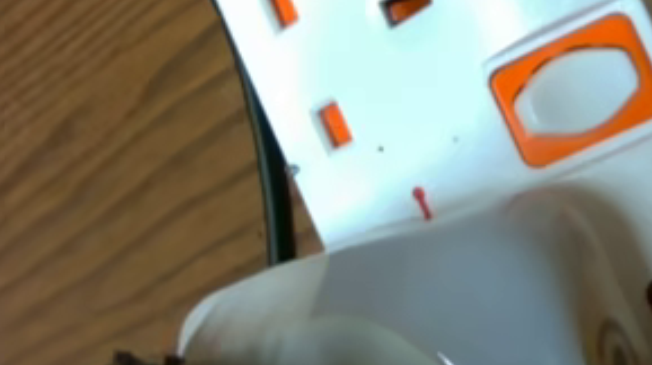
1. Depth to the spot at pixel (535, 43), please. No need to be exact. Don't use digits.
Ten centimetres.
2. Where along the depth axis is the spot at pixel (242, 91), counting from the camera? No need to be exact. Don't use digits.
Seventeen centimetres.
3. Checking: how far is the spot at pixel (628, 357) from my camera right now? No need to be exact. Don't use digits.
Eight centimetres.
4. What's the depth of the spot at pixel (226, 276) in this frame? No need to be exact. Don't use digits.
Nineteen centimetres.
